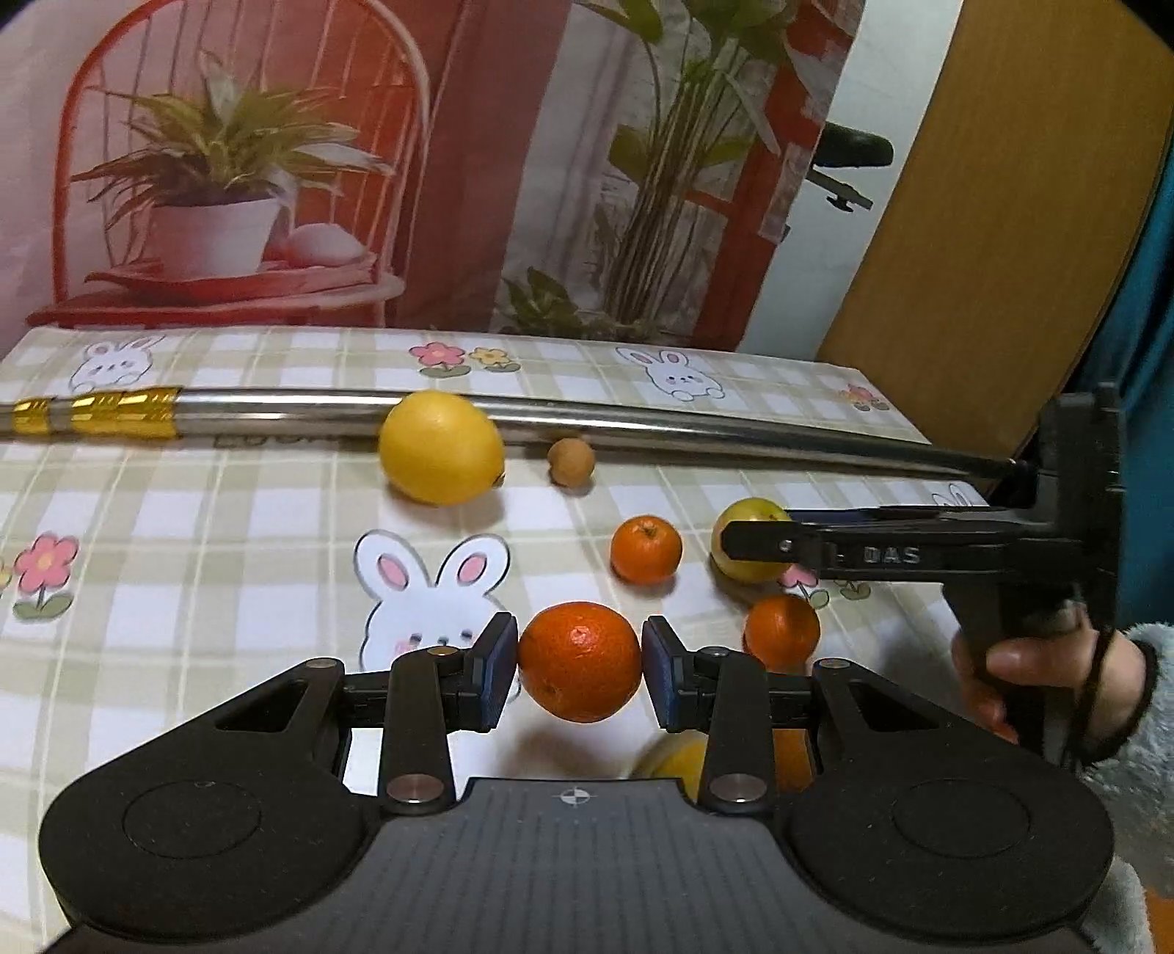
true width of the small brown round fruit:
26 millimetres
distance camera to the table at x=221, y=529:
219 millimetres
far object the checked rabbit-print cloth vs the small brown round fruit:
the small brown round fruit
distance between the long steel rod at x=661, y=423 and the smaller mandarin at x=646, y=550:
109 millimetres
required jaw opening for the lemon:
58 millimetres
